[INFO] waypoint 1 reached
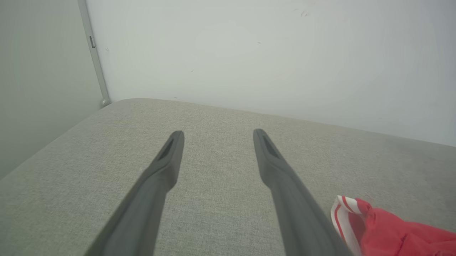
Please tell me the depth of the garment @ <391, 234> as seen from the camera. 7.6 inches
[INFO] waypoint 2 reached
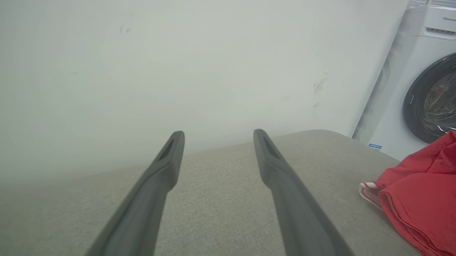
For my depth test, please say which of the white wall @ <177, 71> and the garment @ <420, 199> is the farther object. the white wall
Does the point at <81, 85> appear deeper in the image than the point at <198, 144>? no
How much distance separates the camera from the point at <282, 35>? 22.5 inches
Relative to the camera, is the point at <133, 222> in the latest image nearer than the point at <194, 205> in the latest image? yes
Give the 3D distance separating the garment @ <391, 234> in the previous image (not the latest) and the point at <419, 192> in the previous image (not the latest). 6.2 inches
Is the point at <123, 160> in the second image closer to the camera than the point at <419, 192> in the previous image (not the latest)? no
